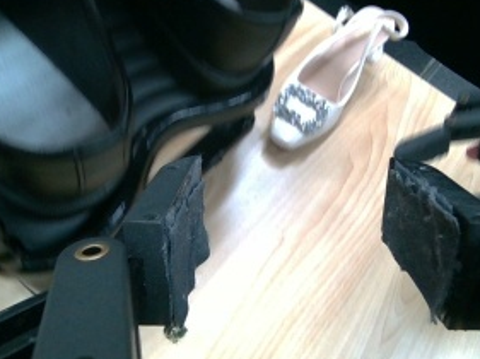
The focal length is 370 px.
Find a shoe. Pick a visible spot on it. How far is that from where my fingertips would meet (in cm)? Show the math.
Where the fingertips would meet: pixel (291, 186), depth ≈ 11.2 cm
Shoe: pixel (304, 115), depth ≈ 39.4 cm
Ahead = object depth − fingertip depth = 39.4 − 11.2 = 28.2 cm
Right of the fingertips ≈ 4.0 cm
Down from the fingertips ≈ -7.0 cm
Total distance = √(ahead² + right² + down²) = √(28.2² + 4.0² + (-7.0)²) = 29.3 cm
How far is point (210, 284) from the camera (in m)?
0.33
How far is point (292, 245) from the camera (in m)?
0.36
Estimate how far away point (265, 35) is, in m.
0.24
